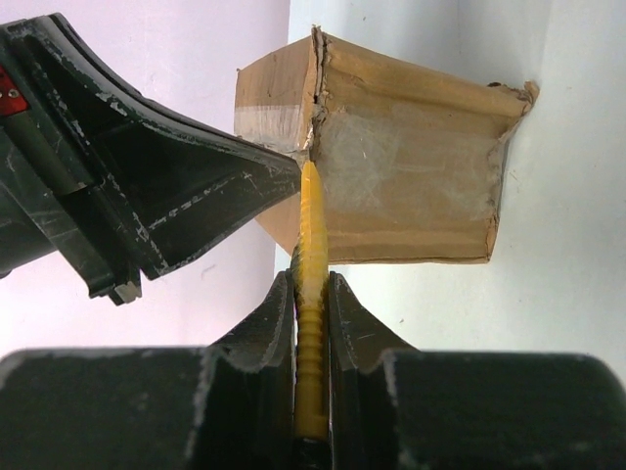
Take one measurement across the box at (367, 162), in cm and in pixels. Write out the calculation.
True span ≈ 11.5 cm
Endpoints: (342, 263), (394, 59)
Span in pixels = sqrt((394 - 342)^2 + (263 - 59)^2) = 211 px
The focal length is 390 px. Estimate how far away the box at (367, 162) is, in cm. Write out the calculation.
Distance from the camera = focal length * true span / span in pixels = 390 * 11.5 / 211 = 21.3 cm
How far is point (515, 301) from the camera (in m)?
0.237
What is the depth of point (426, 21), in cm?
32.2
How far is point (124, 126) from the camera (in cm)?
14.8
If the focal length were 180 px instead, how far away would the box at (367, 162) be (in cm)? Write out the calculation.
Distance from the camera = focal length * true span / span in pixels = 180 * 11.5 / 211 = 9.8 cm
